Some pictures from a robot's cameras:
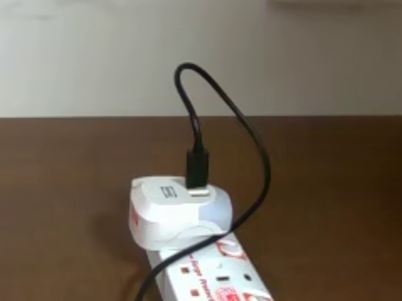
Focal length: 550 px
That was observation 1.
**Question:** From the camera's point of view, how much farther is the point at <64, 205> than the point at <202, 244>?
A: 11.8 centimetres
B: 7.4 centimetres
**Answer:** B

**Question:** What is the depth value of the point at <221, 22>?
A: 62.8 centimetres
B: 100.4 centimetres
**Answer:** A

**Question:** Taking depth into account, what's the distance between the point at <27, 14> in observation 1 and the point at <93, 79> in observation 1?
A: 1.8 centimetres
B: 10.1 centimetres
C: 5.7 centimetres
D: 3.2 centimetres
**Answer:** B

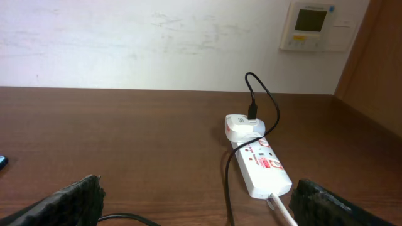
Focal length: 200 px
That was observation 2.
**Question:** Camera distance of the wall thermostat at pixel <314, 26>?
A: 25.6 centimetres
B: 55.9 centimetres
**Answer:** B

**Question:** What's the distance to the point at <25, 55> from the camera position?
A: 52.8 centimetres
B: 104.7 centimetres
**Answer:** A

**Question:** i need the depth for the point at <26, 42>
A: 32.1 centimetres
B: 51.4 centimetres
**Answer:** B

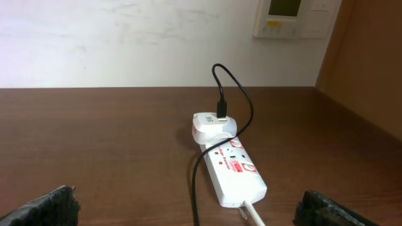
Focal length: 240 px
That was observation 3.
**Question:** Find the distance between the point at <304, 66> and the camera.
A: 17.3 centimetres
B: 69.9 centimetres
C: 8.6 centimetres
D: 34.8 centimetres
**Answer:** B

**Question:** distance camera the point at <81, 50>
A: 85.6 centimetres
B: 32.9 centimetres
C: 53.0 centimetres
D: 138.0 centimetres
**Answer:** C

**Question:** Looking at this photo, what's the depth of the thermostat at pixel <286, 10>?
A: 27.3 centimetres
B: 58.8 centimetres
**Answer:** B

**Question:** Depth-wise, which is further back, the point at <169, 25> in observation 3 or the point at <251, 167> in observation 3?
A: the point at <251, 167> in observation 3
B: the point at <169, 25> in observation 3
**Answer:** B

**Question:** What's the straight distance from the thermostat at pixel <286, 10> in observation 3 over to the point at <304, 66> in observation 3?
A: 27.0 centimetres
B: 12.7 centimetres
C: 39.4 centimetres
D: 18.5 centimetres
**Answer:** D

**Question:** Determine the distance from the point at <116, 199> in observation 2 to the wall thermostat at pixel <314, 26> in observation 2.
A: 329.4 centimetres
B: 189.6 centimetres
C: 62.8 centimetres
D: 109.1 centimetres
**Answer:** C

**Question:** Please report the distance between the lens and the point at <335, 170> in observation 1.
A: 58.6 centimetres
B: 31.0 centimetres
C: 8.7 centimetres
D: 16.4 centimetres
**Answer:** A

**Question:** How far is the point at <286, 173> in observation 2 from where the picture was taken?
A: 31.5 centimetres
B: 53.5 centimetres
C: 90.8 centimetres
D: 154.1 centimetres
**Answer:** A

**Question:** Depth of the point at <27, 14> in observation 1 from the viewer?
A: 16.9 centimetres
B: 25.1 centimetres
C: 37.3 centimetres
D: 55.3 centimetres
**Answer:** D

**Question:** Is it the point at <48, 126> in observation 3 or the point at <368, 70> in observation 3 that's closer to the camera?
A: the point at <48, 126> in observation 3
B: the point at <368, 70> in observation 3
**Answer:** A

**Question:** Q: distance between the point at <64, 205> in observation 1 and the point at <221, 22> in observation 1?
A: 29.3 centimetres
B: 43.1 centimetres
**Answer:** A

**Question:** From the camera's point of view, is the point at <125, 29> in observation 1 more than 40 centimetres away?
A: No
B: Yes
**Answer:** B

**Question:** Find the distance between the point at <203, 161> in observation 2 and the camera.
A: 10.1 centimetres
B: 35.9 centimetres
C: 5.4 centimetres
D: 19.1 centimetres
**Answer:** B

